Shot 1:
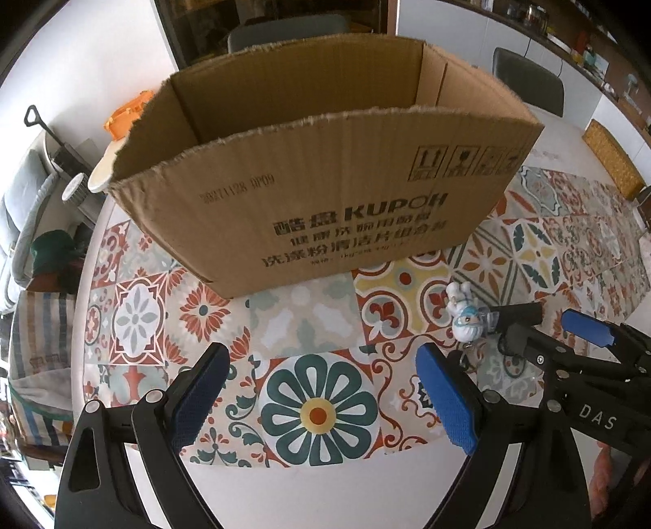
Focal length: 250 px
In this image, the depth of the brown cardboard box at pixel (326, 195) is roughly 11.4 cm.
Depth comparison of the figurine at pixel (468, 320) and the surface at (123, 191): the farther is the figurine at pixel (468, 320).
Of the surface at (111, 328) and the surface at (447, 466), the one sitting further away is the surface at (111, 328).
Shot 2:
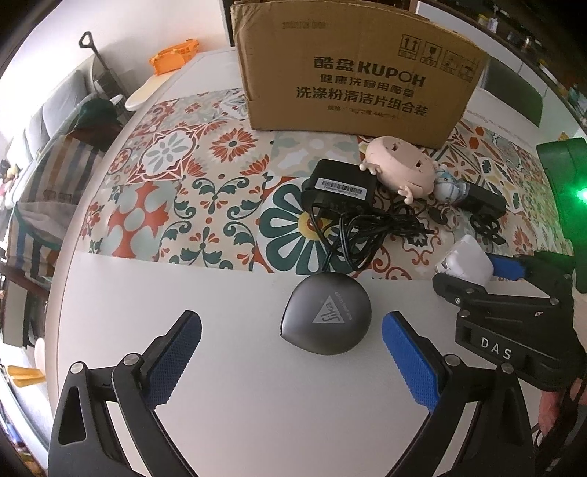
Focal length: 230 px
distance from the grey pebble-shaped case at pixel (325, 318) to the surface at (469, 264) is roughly 12.1 cm
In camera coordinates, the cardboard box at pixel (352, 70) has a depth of 14.5 cm.
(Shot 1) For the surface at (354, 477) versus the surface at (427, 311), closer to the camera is the surface at (354, 477).
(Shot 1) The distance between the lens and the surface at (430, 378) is 9.4 cm.
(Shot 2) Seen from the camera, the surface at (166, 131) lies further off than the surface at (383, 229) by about 9.7 cm.
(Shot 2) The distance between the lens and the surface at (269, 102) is 19.0 cm.
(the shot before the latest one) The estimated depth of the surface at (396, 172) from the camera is 10.9 cm.
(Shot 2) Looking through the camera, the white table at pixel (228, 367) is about 14.2 cm away.
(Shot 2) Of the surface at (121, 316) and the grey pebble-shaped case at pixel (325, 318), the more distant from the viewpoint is the surface at (121, 316).
